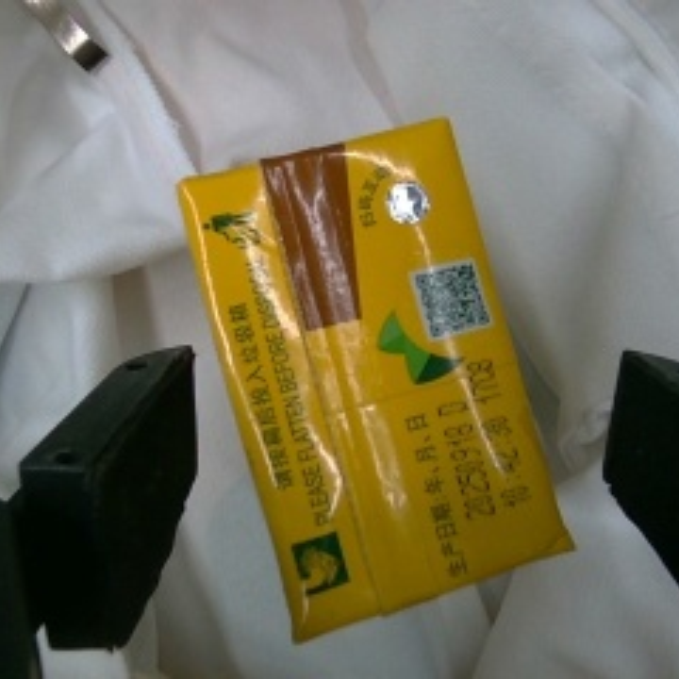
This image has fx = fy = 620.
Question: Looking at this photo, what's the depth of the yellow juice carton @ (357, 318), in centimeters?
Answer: That's 8.2 cm.

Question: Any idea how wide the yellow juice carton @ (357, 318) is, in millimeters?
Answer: Close to 38 mm.

